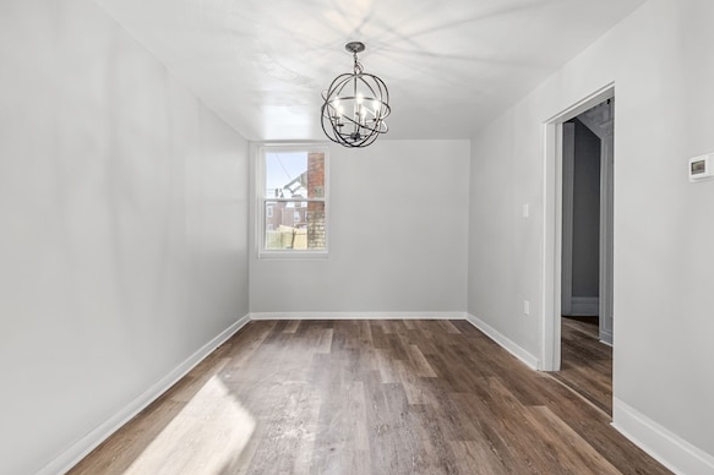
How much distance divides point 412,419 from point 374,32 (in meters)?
2.28

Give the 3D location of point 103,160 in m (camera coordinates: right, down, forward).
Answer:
(-1.36, -0.41, 2.31)

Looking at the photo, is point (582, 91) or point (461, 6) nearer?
point (461, 6)

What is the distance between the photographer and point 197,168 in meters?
3.69

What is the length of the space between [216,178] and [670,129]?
363cm

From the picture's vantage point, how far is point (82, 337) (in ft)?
6.95

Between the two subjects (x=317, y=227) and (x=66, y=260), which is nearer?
(x=66, y=260)

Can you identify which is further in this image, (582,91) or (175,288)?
(175,288)

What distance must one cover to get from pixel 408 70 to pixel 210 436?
8.81ft

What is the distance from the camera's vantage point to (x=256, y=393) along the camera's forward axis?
2.91 m

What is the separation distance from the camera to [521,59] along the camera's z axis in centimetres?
289

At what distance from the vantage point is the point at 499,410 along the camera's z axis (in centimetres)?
258

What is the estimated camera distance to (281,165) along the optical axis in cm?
564

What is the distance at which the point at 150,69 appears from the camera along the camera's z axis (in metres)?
2.81

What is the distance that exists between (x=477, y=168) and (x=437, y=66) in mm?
2351

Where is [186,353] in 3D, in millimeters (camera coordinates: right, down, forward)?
(-1370, 935, 3449)

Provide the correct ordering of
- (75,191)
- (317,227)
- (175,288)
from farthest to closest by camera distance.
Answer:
(317,227), (175,288), (75,191)

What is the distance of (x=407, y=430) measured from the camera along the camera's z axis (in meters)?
2.32

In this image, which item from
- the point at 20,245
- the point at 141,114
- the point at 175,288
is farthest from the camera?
the point at 175,288

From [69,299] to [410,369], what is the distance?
2.39 meters

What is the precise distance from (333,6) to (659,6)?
1.63 metres

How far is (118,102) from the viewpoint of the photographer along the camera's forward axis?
245 centimetres

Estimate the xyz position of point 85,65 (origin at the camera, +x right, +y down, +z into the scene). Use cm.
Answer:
(-136, -86, 217)
